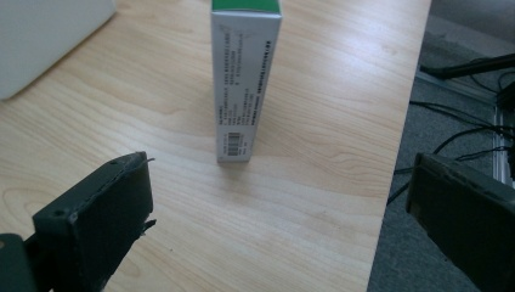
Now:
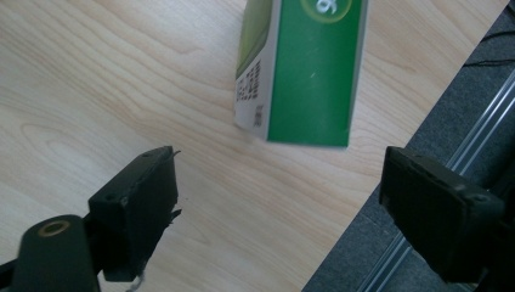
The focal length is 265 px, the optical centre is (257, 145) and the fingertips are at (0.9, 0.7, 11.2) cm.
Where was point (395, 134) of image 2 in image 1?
[379, 153]
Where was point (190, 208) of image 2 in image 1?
[174, 262]
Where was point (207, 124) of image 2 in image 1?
[191, 167]
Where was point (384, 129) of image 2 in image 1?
[367, 150]
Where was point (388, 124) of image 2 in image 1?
[368, 146]
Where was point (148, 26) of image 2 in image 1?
[140, 99]
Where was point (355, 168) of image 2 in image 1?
[353, 191]
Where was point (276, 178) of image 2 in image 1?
[270, 212]
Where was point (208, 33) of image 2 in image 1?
[189, 98]
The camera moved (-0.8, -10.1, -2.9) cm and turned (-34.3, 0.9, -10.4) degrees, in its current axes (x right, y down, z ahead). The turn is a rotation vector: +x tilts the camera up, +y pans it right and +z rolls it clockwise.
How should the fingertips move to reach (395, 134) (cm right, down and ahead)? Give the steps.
Match in image 1: (379, 153)
Lens distortion: small
With the camera's turn undone = (379, 153) rotated by (34.3, -0.9, 10.4) degrees = (404, 5)
Disparity in y = 5 - 134 = -129 px
Pixels from centre = 5 - 145 = -140 px
Depth = (focal length * move down - pixels from centre * move ahead) / disparity = (265 * (-10.1) - (-140) * (-2.9)) / (-129) = (-2676.5 - 406) / (-129) = -3082.5 / (-129) = 23.9 cm
Right of the camera = (x - centre x) * depth / focal length = (395 - 257) * 23.9 / 265 = 12.4 cm
Down from the camera = (y - centre y) * depth / focal length = (134 - 145) * 23.9 / 265 = -1.0 cm
From the fingertips = (right, down, depth) - fingertips = (12.4, -1.0, 23.9) - (0.9, 0.7, 11.2) = (11.5, -1.7, 12.7) cm
Between the fingers? no
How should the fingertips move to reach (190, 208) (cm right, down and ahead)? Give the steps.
Match in image 1: (174, 262)
Lens distortion: small
With the camera's turn undone = (174, 262) rotated by (34.3, -0.9, 10.4) degrees = (170, 81)
Disparity in y = 81 - 208 = -127 px
Pixels from centre = 81 - 145 = -64 px
Depth = (focal length * move down - pixels from centre * move ahead) / disparity = (265 * (-10.1) - (-64) * (-2.9)) / (-127) = (-2676.5 - 185.6) / (-127) = -2862.1 / (-127) = 22.5 cm
Right of the camera = (x - centre x) * depth / focal length = (190 - 257) * 22.5 / 265 = -5.7 cm
Down from the camera = (y - centre y) * depth / focal length = (208 - 145) * 22.5 / 265 = 5.3 cm
From the fingertips = (right, down, depth) - fingertips = (-5.7, 5.3, 22.5) - (0.9, 0.7, 11.2) = (-6.6, 4.6, 11.3) cm
Between the fingers? no
